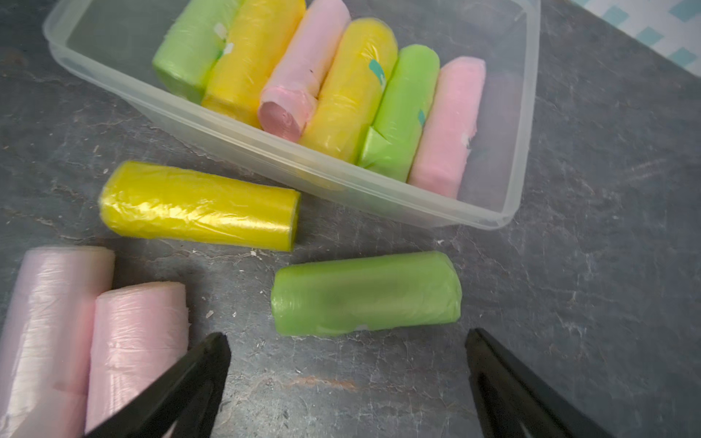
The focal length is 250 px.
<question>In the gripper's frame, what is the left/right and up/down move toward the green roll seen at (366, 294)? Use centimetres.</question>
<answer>right 1.5 centimetres, down 4.3 centimetres</answer>
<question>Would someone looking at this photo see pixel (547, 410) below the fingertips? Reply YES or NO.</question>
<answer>YES</answer>
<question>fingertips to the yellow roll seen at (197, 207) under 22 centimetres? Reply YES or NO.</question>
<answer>YES</answer>
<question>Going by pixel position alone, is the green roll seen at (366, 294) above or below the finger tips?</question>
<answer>above</answer>
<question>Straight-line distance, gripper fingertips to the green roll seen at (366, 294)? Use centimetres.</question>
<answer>8.7 centimetres</answer>
